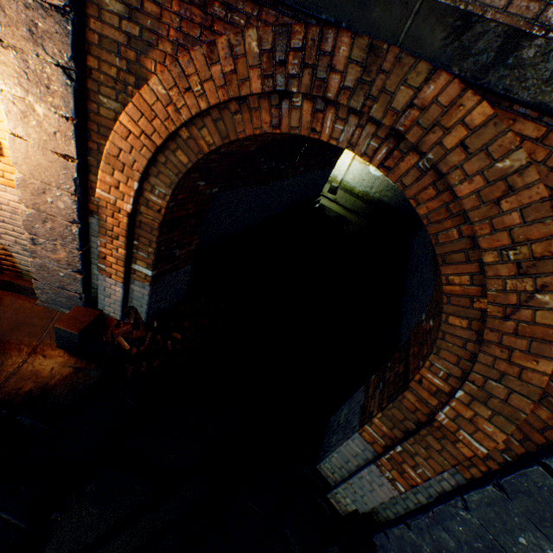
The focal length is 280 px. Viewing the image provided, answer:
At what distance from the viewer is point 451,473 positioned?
256 centimetres

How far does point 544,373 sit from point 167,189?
3.59m

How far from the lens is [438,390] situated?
2480 mm

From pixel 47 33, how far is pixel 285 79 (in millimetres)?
2000

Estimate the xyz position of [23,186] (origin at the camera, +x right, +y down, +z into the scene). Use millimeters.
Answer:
(-2760, -986, 3020)

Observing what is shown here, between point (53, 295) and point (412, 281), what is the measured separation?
8.10 m

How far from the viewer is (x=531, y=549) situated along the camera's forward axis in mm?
2053

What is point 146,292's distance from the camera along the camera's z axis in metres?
3.95

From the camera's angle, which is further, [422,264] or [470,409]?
[422,264]

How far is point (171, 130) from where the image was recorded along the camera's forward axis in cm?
255

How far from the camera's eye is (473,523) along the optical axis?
2.32m

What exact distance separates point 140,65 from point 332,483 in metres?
5.19

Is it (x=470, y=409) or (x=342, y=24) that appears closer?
(x=342, y=24)

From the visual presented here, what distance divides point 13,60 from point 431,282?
7.18m

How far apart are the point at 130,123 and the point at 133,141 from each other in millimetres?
155

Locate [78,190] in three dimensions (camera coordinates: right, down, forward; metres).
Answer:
(-2.18, -0.94, 3.03)

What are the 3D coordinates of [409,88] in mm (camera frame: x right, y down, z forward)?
(868, -1229, 1809)

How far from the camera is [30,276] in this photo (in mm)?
3994

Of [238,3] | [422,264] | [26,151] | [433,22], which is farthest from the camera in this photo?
[422,264]

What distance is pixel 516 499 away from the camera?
207 centimetres

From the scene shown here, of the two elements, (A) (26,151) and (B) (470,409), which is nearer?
(B) (470,409)

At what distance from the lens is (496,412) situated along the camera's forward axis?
2.09m

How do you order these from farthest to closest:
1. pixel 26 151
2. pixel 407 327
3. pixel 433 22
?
pixel 407 327, pixel 26 151, pixel 433 22
